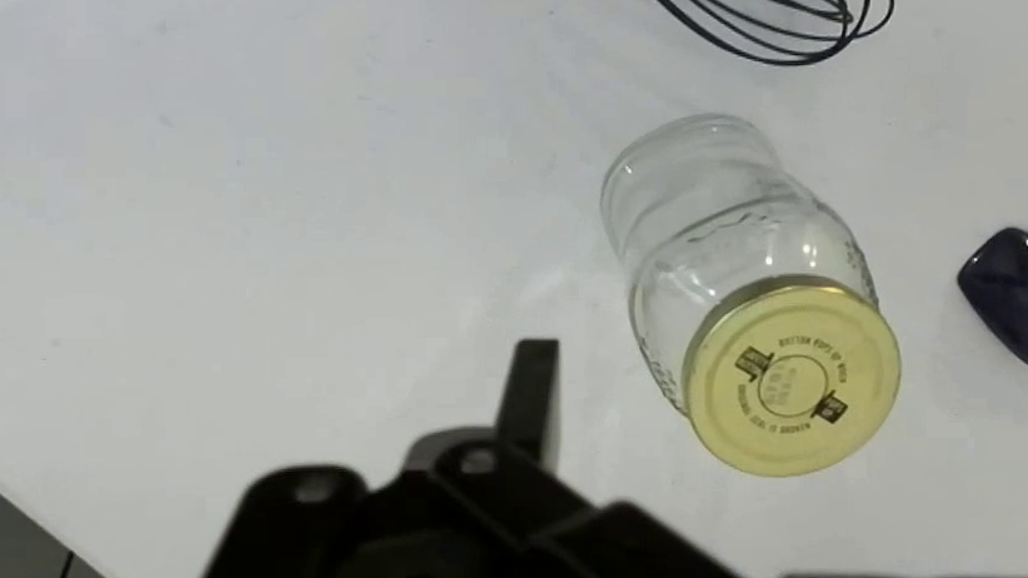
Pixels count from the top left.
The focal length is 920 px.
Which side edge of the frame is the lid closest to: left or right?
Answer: right
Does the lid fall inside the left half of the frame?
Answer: no
